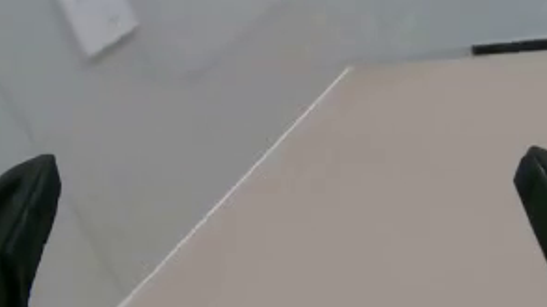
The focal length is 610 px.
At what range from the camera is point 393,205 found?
802 mm

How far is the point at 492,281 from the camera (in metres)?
0.63

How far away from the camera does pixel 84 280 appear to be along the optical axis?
72.4 cm

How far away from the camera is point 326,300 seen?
68.4cm

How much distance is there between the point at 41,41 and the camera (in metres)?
0.70

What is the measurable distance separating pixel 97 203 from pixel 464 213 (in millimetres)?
453

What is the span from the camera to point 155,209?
2.730 ft

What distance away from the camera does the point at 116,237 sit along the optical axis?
77.1 centimetres

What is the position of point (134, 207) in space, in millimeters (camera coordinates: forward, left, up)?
(799, 184, -73)

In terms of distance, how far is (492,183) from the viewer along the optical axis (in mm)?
789

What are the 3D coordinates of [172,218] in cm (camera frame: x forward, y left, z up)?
(86.0, 14.5, -9.5)

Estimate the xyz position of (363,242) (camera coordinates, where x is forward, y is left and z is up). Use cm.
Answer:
(76.1, -11.2, -11.4)

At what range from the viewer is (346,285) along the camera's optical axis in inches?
27.41

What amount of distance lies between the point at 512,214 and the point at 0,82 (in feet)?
1.95

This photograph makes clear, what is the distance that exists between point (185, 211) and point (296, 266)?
0.689ft

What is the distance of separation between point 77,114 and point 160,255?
0.23 m
